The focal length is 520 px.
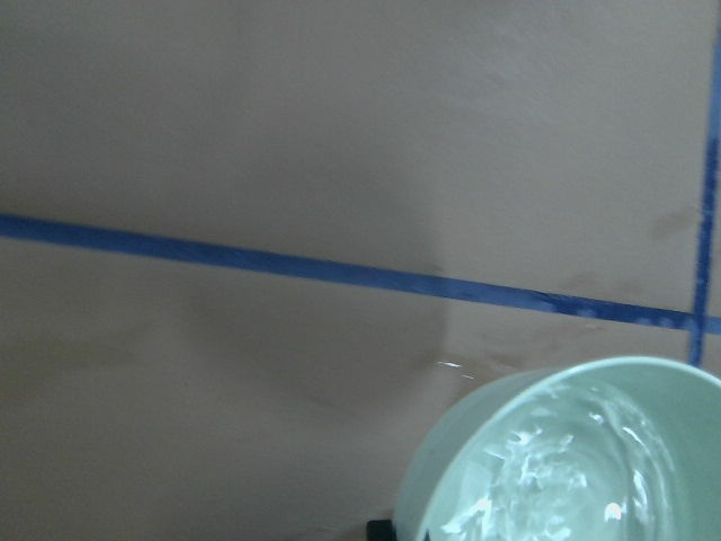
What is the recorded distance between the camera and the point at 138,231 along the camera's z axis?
0.231 m

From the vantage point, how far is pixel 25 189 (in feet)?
0.726

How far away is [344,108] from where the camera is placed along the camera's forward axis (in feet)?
0.818

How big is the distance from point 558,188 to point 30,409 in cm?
26.9

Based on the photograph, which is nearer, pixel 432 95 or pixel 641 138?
pixel 432 95

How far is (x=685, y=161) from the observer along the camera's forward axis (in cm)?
29.0

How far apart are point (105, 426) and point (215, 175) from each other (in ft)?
0.398

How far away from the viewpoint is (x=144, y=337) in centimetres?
23.3

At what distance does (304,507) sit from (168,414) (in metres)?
0.078

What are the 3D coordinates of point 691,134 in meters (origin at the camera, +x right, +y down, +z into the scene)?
(0.184, -0.077, 0.291)

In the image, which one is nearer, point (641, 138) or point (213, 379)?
point (213, 379)

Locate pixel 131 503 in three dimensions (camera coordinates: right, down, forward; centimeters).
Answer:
(-10.2, 10.2, 23.2)

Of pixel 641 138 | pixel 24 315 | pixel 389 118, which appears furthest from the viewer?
pixel 641 138

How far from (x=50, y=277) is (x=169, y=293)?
4.9cm

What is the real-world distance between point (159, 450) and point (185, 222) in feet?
0.337

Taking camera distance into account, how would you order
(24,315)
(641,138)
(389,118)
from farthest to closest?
1. (641,138)
2. (389,118)
3. (24,315)

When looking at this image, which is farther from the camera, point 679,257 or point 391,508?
point 679,257

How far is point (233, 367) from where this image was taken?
241 mm

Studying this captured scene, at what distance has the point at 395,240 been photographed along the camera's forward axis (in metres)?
0.256

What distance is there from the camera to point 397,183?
0.255 m

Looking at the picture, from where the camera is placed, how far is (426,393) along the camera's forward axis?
261 mm

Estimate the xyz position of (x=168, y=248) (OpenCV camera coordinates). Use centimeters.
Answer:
(-8.6, -1.1, 23.4)

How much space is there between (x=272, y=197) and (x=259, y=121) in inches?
1.40
